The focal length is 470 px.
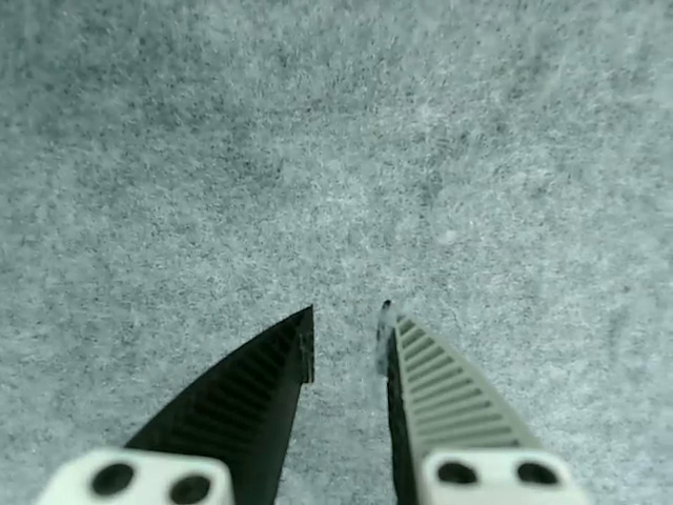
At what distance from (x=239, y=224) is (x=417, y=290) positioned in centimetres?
6.8

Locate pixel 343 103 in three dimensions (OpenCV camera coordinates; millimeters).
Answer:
(2, -45, 145)

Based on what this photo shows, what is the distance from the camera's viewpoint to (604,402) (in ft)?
0.639

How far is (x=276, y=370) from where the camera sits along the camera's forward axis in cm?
10.7

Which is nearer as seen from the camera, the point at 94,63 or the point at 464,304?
the point at 94,63

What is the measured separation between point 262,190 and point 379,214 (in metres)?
0.040

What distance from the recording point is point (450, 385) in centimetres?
9.7

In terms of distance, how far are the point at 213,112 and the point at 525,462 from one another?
0.124 m

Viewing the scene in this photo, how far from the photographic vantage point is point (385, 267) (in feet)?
0.552

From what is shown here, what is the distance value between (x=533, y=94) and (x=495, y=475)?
11.3 cm

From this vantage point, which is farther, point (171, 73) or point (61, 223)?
point (61, 223)

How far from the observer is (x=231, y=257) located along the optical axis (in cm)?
16.7

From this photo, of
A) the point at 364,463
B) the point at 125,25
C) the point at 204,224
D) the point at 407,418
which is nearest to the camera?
the point at 407,418

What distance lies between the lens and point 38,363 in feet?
0.618

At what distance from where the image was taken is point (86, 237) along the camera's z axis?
6.48 inches

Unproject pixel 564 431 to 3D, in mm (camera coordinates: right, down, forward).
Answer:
(97, 76, 202)

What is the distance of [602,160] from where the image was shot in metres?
0.151

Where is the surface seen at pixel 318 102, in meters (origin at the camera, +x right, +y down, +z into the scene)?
(-0.005, -0.046, 0.144)

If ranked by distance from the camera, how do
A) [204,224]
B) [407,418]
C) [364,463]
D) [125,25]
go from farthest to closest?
[364,463], [204,224], [125,25], [407,418]

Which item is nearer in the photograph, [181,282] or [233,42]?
[233,42]

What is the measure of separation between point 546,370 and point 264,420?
0.136 m

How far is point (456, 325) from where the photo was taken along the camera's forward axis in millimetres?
178

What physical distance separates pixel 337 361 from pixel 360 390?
0.017 meters
